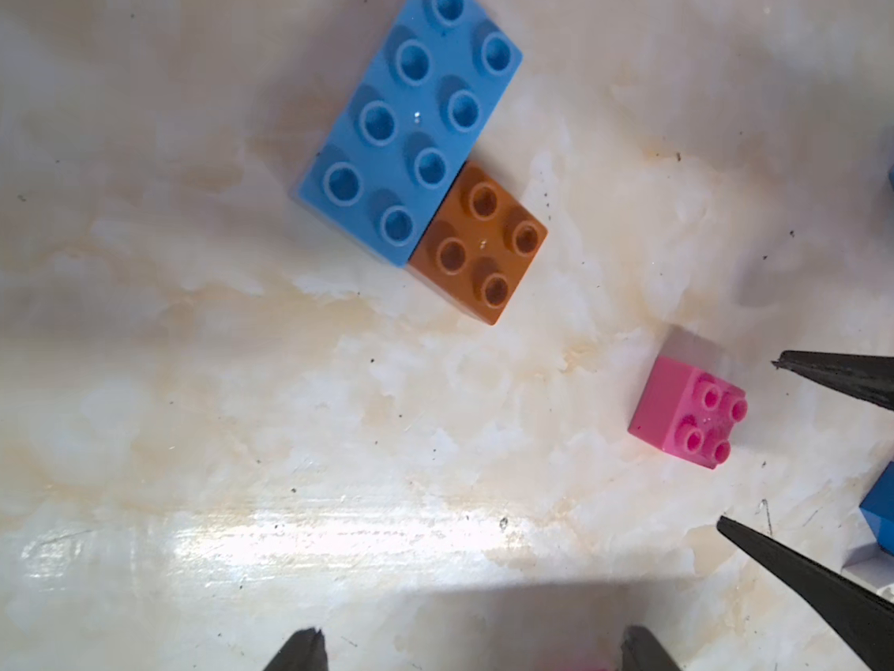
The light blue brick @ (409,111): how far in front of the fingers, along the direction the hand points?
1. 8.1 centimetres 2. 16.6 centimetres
1
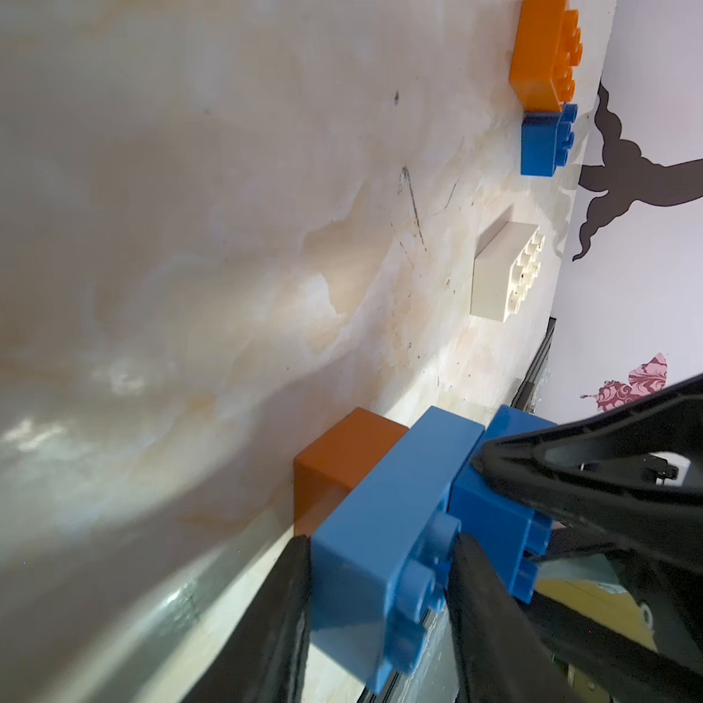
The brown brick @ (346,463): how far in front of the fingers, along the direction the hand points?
1.4 centimetres.
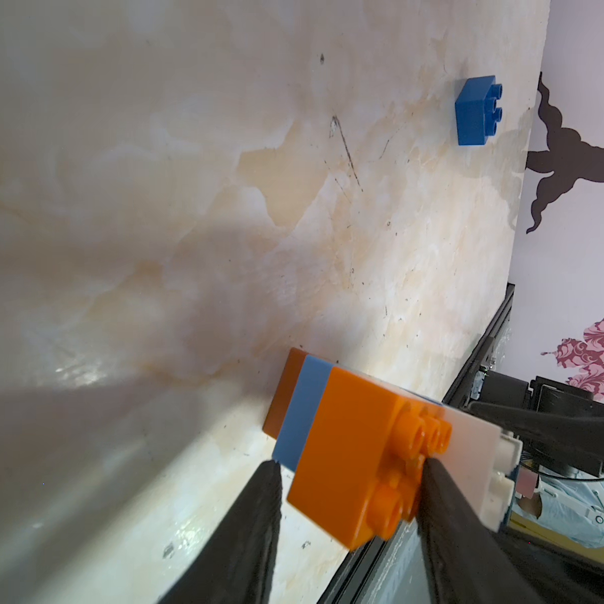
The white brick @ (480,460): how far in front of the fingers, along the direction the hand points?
0.7 centimetres.
